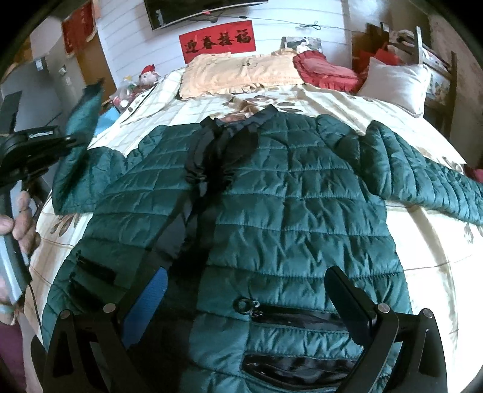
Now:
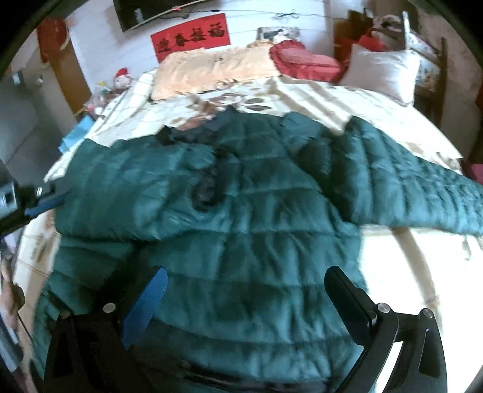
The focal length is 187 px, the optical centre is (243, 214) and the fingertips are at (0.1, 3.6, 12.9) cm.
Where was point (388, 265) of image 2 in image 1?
[407, 232]
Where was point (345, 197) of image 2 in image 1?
[374, 176]
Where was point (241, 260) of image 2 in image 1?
[301, 216]
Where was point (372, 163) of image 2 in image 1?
[391, 154]
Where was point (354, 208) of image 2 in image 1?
[380, 184]
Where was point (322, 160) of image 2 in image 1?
[355, 150]
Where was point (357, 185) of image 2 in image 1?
[381, 168]
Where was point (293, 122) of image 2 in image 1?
[327, 122]
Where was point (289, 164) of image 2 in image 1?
[329, 151]
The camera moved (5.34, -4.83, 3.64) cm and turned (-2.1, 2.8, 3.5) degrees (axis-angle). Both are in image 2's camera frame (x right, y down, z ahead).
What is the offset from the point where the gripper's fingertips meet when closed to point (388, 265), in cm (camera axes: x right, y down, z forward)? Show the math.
In image 1: (407, 232)
Lens distortion: too large to triangulate
Depth by eye ≈ 14.6 cm
Right of the camera ≈ 15.2 cm
Down from the camera ≈ 5.3 cm
From the fingertips = (right, down, depth) - fingertips = (15.2, 5.3, 14.6) - (0.1, 3.6, 12.9) = (15.1, 1.7, 1.7) cm
Between the fingers? no
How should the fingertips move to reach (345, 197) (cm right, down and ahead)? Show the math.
In image 1: (374, 176)
Lens distortion: too large to triangulate
Depth by eye ≈ 15.8 cm
Right of the camera ≈ 9.7 cm
Down from the camera ≈ -1.6 cm
From the fingertips = (right, down, depth) - fingertips = (9.7, -1.6, 15.8) - (0.1, 3.6, 12.9) = (9.6, -5.2, 2.9) cm
Between the fingers? no
